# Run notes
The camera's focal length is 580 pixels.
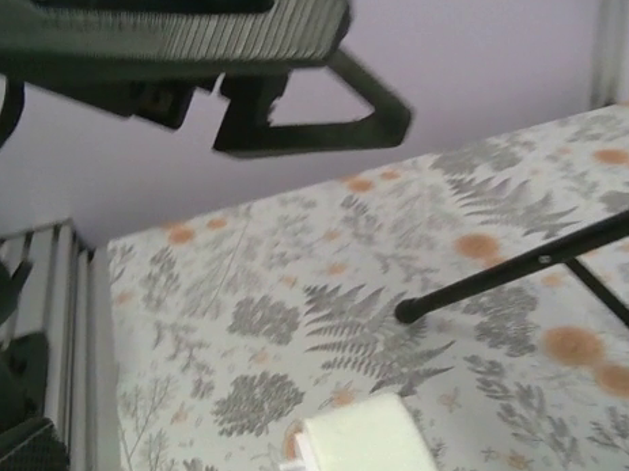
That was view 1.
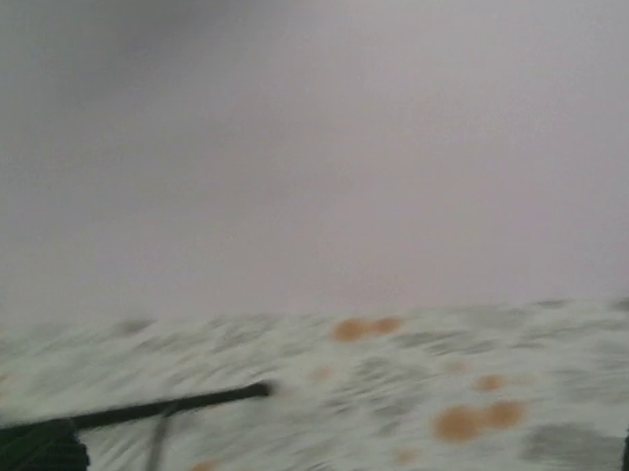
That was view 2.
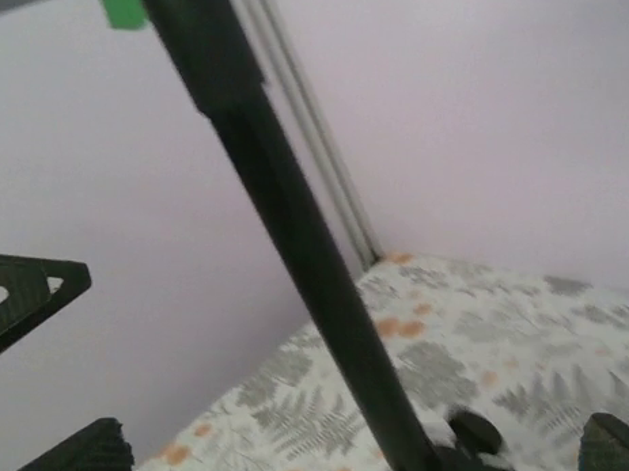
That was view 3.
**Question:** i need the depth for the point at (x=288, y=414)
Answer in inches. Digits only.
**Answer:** 26.1

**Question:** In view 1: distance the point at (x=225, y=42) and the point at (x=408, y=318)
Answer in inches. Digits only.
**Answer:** 13.8

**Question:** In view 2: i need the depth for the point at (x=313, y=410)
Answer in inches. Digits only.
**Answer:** 21.9

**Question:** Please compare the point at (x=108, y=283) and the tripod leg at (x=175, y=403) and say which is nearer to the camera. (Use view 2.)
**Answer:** tripod leg at (x=175, y=403)

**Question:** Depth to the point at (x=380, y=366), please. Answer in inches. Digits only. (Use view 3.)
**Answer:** 7.2

